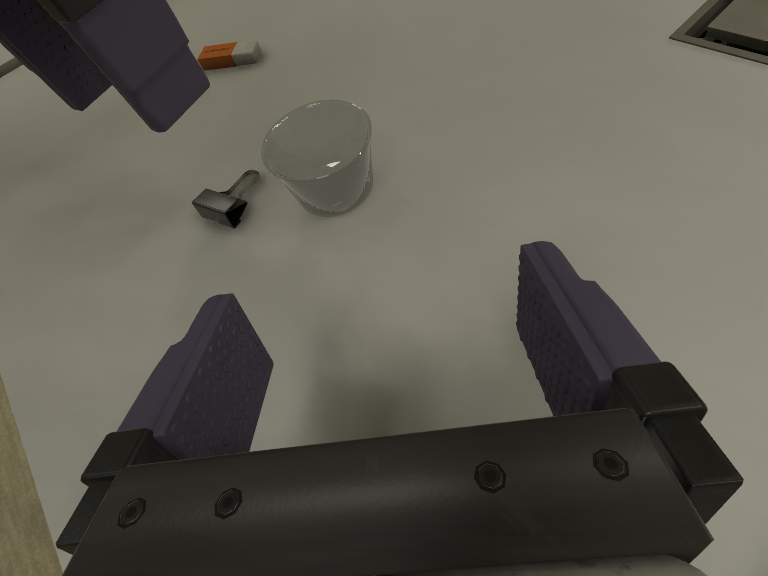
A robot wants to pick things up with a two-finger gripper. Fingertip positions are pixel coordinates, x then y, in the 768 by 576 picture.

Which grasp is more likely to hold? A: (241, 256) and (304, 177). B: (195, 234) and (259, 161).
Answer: B

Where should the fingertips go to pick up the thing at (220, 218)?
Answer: [[189, 193], [271, 216]]

